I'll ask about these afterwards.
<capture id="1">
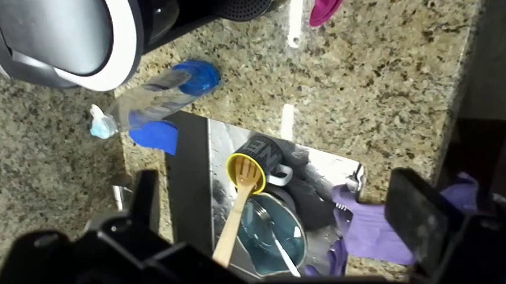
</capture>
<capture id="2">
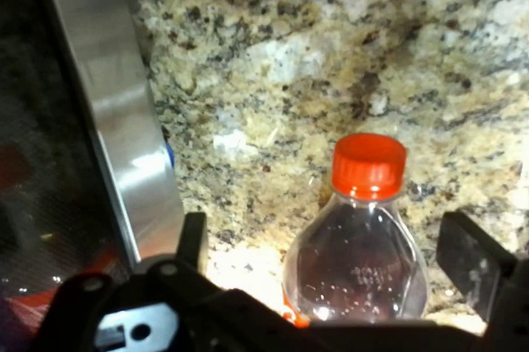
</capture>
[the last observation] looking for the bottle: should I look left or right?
right

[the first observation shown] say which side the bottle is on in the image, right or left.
left

